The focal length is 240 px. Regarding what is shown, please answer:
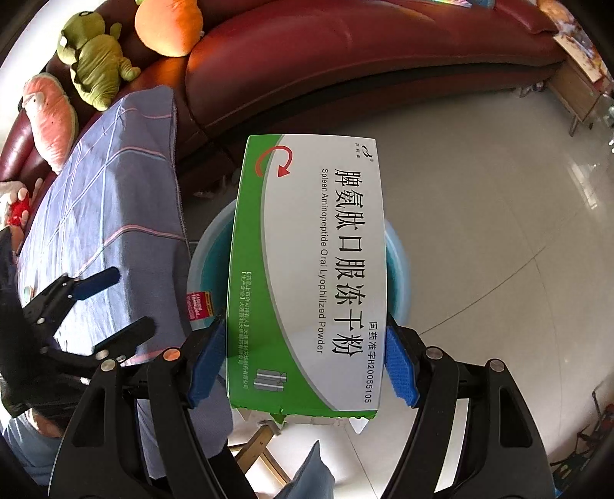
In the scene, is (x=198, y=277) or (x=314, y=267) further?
(x=198, y=277)

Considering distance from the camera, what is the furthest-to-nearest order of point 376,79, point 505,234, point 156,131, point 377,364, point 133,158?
point 505,234
point 376,79
point 156,131
point 133,158
point 377,364

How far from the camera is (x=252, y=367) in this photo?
0.308ft

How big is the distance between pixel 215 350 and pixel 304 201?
0.076 m

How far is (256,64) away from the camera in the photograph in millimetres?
384

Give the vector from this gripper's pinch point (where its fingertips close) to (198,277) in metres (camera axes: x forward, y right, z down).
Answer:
(0.115, -0.117, -0.004)

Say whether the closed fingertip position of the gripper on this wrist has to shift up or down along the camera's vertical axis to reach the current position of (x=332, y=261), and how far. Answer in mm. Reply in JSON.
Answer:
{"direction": "up", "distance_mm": 31}

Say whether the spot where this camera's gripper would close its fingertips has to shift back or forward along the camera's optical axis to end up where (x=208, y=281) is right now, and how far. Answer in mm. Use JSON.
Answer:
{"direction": "forward", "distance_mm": 128}

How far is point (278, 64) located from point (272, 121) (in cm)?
15.8

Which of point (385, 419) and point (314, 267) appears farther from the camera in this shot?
point (385, 419)

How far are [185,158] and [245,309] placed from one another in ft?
1.861

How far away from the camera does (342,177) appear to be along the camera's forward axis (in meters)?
0.109

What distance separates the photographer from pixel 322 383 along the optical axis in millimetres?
90

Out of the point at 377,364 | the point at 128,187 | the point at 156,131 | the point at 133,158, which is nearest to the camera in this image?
the point at 377,364

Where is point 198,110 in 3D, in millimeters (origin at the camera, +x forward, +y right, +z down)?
(405, -224, -293)

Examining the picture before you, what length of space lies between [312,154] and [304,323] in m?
0.081

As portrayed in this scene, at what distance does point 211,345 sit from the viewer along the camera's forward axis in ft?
0.267

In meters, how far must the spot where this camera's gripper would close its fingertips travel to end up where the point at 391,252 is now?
0.116

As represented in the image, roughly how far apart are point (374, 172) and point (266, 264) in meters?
0.069

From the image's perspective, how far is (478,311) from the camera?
20.30 inches

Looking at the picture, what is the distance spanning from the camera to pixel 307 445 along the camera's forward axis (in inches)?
20.54

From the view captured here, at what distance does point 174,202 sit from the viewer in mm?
313

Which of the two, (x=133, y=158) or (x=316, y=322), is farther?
(x=133, y=158)

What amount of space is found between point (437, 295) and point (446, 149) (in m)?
0.494

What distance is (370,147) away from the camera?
11.4 centimetres

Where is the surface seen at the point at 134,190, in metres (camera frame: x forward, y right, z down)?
(0.248, -0.224, -0.077)

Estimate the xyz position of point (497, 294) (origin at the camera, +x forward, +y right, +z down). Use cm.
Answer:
(51.0, 56.9, 13.4)
